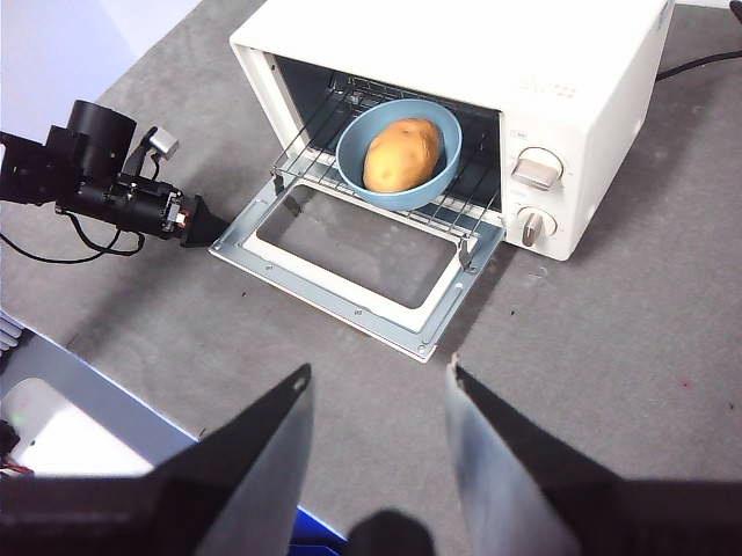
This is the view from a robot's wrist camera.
For a two-finger grasp, how wide is the potato at (402,153)?
=> about 68 millimetres
